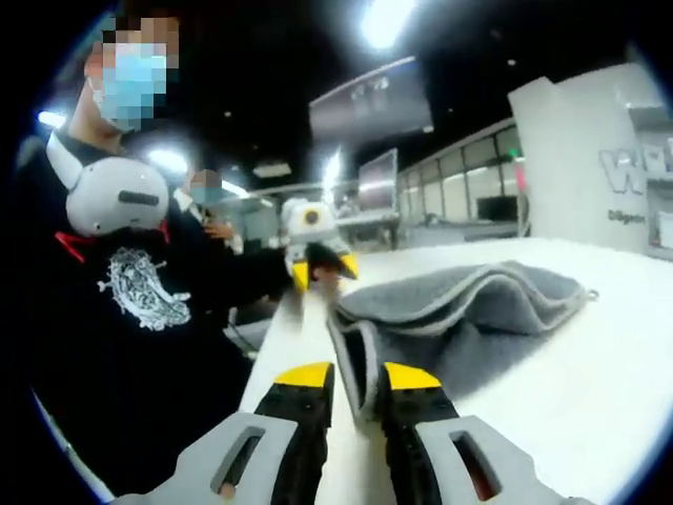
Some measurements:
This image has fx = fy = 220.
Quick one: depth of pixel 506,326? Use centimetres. Approximately 17.6 cm
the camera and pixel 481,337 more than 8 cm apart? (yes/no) Yes
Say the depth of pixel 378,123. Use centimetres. Approximately 75.5 cm
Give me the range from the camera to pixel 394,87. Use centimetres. Approximately 65.8 cm
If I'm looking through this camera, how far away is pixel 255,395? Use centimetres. Approximately 14.0 cm
